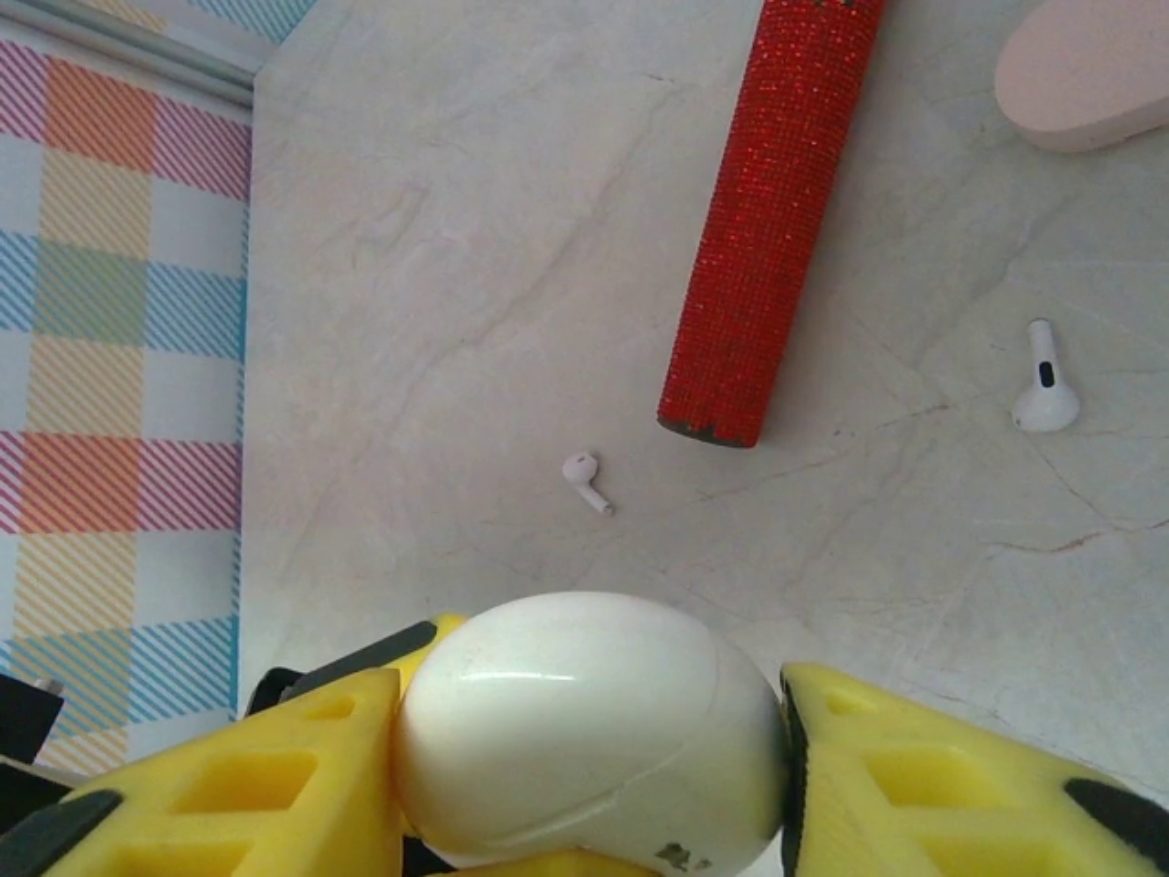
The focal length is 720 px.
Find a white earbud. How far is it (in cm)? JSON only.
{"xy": [581, 466], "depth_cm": 33.5}
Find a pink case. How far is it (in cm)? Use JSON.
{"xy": [1082, 77], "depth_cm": 18.6}
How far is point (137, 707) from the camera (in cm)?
64.5
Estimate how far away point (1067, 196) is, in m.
0.21
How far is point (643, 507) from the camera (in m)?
0.32
